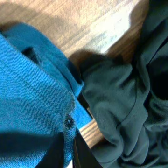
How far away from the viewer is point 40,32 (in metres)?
0.164

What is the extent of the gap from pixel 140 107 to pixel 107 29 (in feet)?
0.326

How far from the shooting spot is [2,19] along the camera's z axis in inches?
6.20

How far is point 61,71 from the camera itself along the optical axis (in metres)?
0.172

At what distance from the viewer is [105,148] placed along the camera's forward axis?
210 millimetres

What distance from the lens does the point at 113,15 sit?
0.601 feet

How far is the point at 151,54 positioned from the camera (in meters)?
0.179

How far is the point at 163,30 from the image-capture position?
17.5cm

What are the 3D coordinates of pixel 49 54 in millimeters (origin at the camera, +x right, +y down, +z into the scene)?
(-39, -32, 166)

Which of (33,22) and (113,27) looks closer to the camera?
(33,22)

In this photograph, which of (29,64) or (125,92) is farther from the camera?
(125,92)

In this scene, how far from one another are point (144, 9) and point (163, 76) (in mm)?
85

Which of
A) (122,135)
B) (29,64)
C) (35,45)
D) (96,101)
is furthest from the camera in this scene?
(122,135)

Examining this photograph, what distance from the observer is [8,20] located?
15.9cm

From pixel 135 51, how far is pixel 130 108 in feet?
0.248

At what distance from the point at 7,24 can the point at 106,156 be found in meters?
0.206

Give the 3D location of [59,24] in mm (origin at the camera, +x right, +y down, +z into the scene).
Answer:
(-29, -68, 173)
